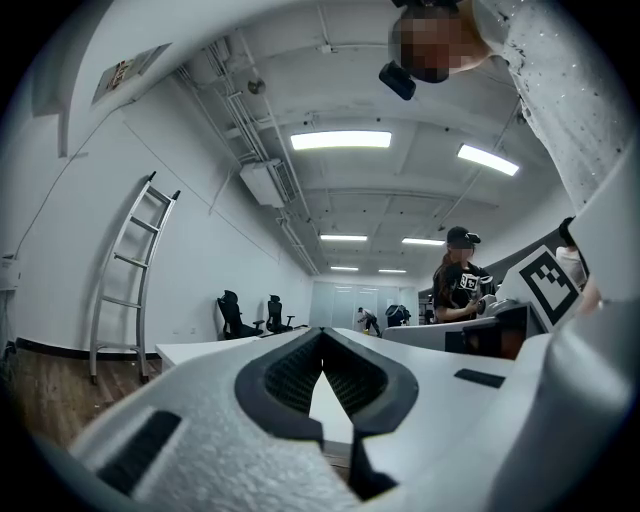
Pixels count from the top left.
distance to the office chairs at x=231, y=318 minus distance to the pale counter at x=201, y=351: 1.7 m
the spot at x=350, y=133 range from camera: 1.5 m
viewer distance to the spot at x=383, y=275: 6.1 m
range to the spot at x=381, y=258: 6.4 m
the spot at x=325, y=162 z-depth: 2.6 m
